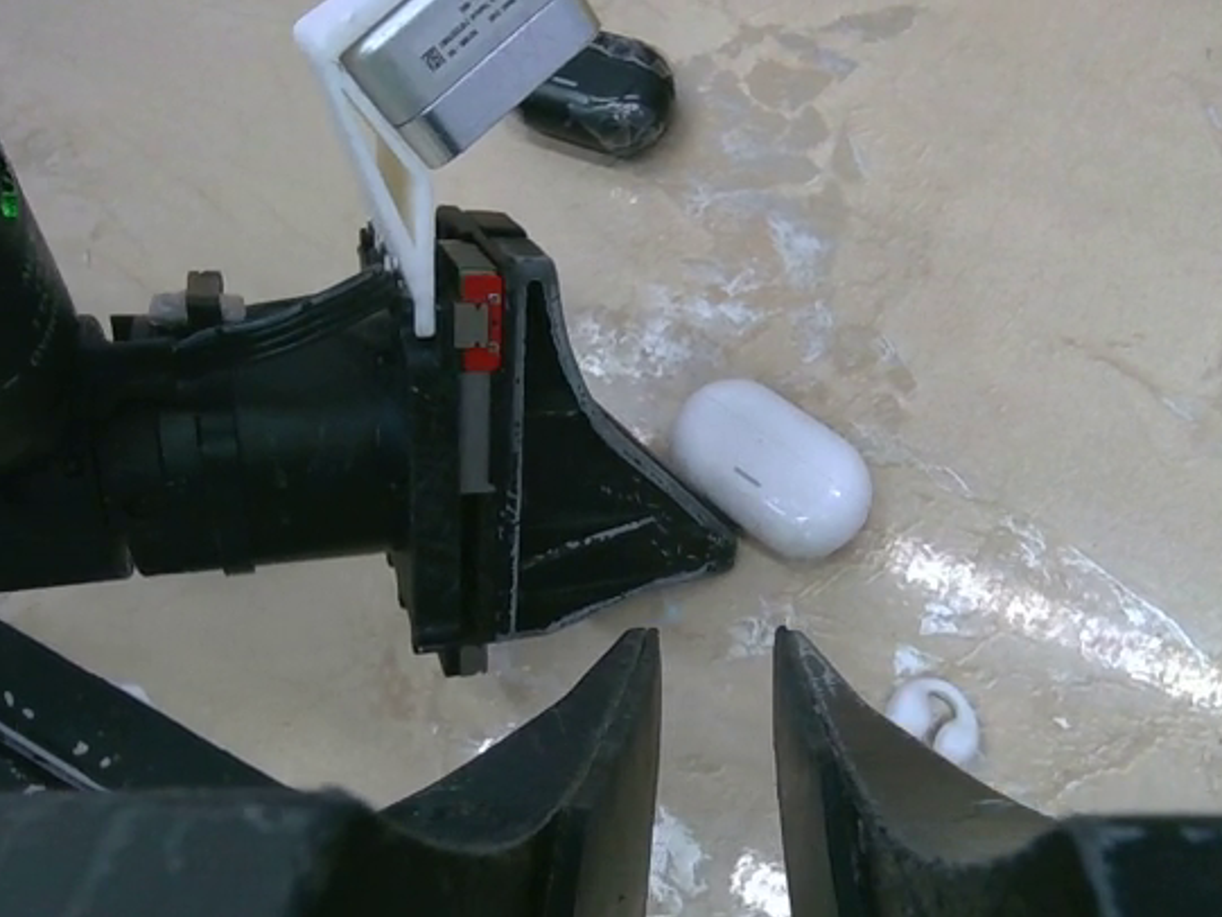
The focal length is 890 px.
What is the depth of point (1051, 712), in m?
0.26
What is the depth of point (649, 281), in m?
0.31
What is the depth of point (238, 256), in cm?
35.1
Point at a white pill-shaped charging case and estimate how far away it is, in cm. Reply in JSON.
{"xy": [762, 459], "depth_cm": 26.5}
